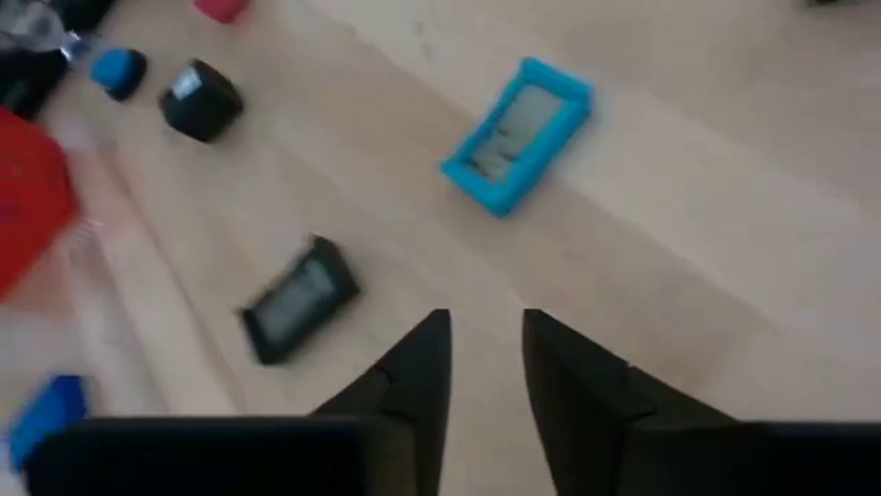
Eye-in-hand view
Prompt: What is the current distance between the fingertips and the red basket near (x=37, y=205)? Use centimeters. Use a full sentence.
Response: The distance from the fingertips to the red basket near (x=37, y=205) is 40.1 centimetres.

